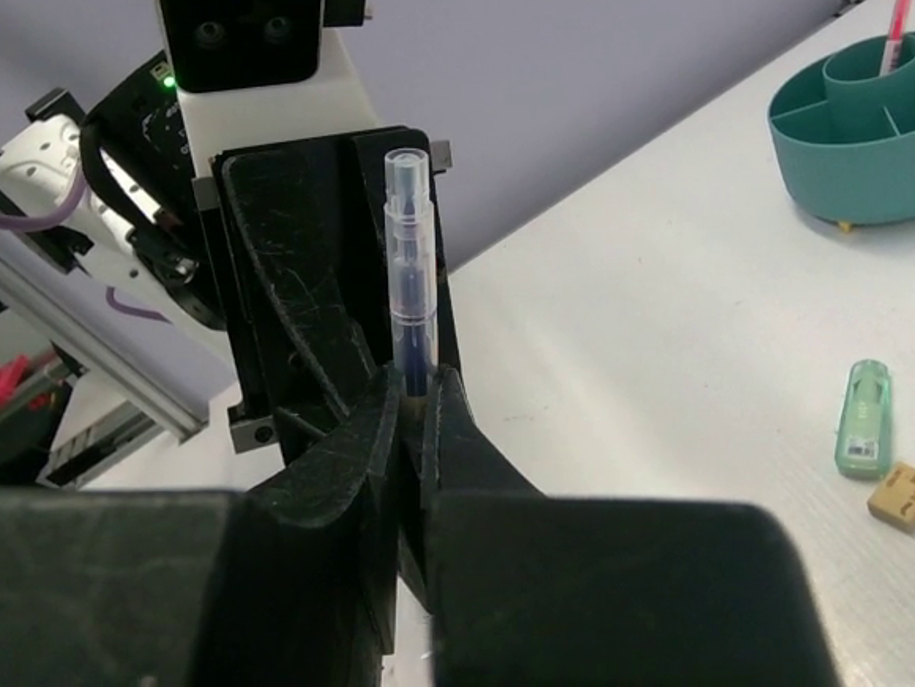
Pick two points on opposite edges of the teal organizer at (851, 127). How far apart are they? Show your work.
Physical size ≈ 14.0 cm
Edge pixels: (851, 46), (851, 223)
Apparent size = 223 - 46 = 177 px
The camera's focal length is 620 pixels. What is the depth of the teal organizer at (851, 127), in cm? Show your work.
Distance = focal length * physical size / apparent size = 620 * 14.0 / 177 = 49.0 cm
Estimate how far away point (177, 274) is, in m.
0.300
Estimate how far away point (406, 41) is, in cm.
67.9
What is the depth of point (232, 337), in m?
0.194
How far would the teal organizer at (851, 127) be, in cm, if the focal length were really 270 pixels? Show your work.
Distance = focal length * physical size / apparent size = 270 * 14.0 / 177 = 21.4 cm
